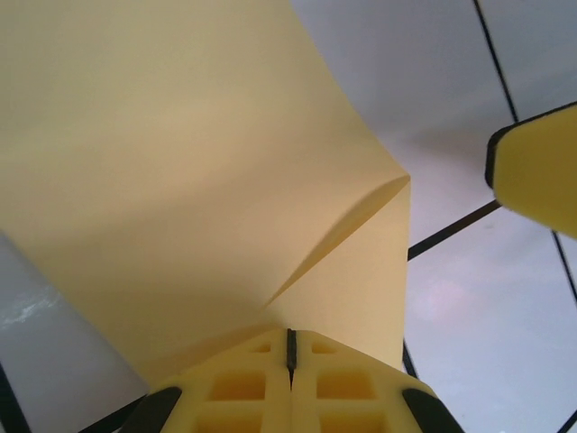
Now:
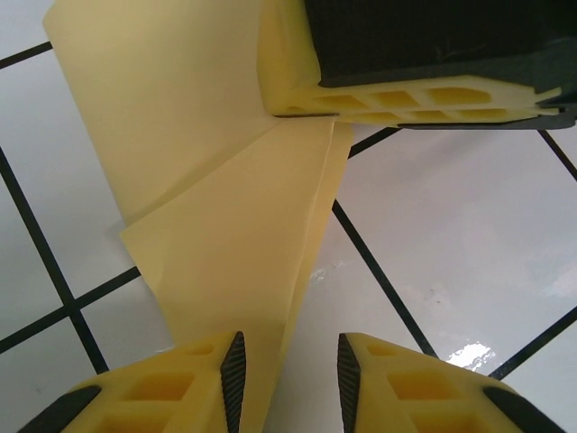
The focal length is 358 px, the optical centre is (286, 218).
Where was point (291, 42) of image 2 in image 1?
moved
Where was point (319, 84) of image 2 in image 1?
moved
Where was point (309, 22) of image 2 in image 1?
moved
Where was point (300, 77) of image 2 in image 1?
moved
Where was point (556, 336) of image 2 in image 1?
out of view
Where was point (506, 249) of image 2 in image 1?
[513, 372]
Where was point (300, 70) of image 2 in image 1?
moved
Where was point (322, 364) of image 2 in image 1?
out of view
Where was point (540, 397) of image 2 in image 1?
out of view
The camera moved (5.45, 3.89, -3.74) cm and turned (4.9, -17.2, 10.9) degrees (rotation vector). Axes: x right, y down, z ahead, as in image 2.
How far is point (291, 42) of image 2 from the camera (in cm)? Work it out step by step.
Same point in image 1: it moved, so can't triangulate
Depth ~ 6.4 cm
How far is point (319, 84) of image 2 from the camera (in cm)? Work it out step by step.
Same point in image 1: it moved, so can't triangulate
Depth ~ 6.4 cm
